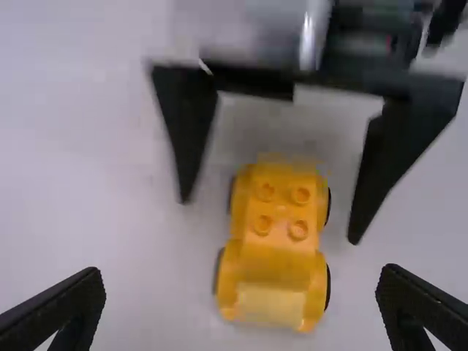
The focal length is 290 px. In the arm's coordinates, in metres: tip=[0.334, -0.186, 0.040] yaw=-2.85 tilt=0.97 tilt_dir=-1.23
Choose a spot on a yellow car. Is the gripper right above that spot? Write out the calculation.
Yellow car: at (273, 277)
Going straight down, the gripper lands at: (247, 295)
Gap right in the image ~ 0.011 m
Gap up in the image ~ 0.007 m
Image right, in the arm's axes = (cos(yaw), sin(yaw)) = (cos(-2.85), sin(-2.85)) = (-0.958, -0.287)
Image up, in the arm's axes = (-sin(yaw), cos(yaw)) = (0.287, -0.958)
Move = gap right * image right + gap up * image up = 0.011 * (-0.958, -0.287) + 0.007 * (0.287, -0.958) = (-0.009, -0.010) m
Goal = tip + move = (0.334, -0.186) + (-0.009, -0.010) = (0.325, -0.196) m
Length of the move = sqrt((-0.009)**2 + (-0.010)**2) = 0.013 m
Lined up (within 0.02 m)? 0.013 < 0.02, so yes
